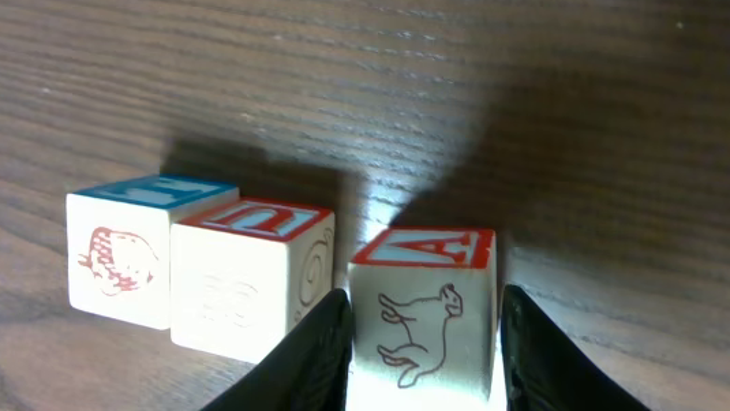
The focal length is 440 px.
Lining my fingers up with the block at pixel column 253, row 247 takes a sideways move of 3.7 centimetres to the left.
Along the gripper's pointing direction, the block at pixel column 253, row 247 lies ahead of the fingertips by 1.0 centimetres.
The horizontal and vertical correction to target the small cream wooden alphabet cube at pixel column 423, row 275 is 0.1 centimetres to the right and 1.6 centimetres up.
